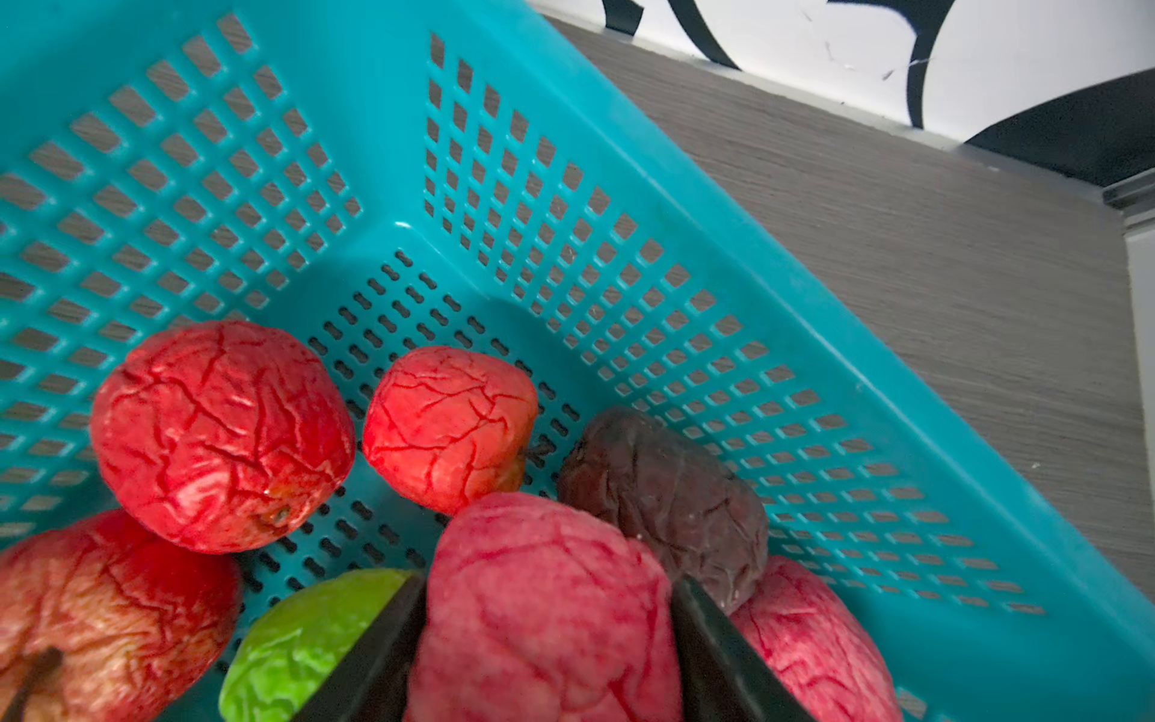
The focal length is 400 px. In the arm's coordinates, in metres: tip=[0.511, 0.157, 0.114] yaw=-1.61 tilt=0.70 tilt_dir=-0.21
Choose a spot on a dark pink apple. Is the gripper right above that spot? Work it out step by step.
Dark pink apple: pixel (543, 637)
Where the gripper would land: (563, 594)
Error right in the picture ≈ -0.007 m
Error up in the picture ≈ 0.000 m
Picture right, in the arm's axes = (cos(yaw), sin(yaw)) = (cos(-1.61), sin(-1.61)) = (-0.039, -0.999)
Picture up, in the arm's axes = (-sin(yaw), cos(yaw)) = (0.999, -0.039)
Move = error right × picture right + error up × picture up = -0.007 × (-0.039, -0.999) + 0.000 × (0.999, -0.039) = (0.000, 0.007) m
Goal = tip + move = (0.511, 0.157) + (0.000, 0.007) = (0.511, 0.164) m
Length of the move = √(0.000² + 0.007²) = 0.007 m
Lined up (within 0.02 m)? 0.007 < 0.02, so yes
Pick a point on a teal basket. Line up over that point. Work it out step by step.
Teal basket: pixel (375, 126)
Where the gripper would land: (563, 594)
Error right in the picture ≈ -0.067 m
Error up in the picture ≈ 0.140 m
Picture right, in the arm's axes = (cos(yaw), sin(yaw)) = (cos(-1.61), sin(-1.61)) = (-0.039, -0.999)
Picture up, in the arm's axes = (-sin(yaw), cos(yaw)) = (0.999, -0.039)
Move = error right × picture right + error up × picture up = -0.067 × (-0.039, -0.999) + 0.140 × (0.999, -0.039) = (0.142, 0.061) m
Goal = tip + move = (0.511, 0.157) + (0.142, 0.061) = (0.653, 0.218) m
Length of the move = √(0.142² + 0.061²) = 0.155 m
Lined up before moving (within 0.02 m)? 0.155 ≥ 0.02, so no
